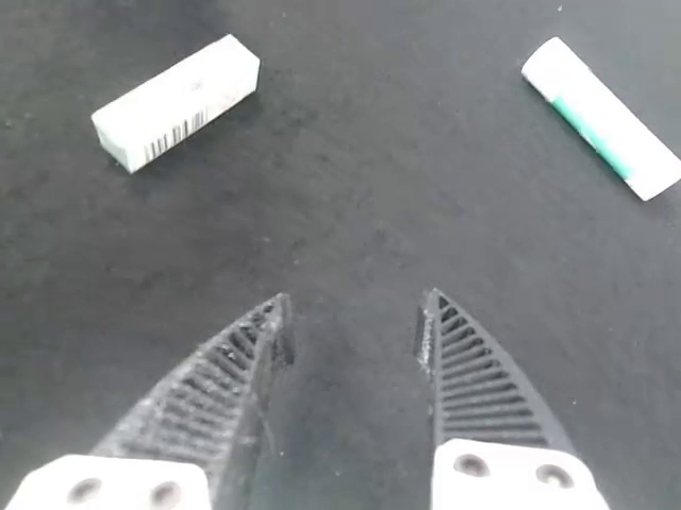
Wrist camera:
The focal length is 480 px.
The eraser or the glue stick, which one's closer? Answer in a sentence. The eraser sits closer.
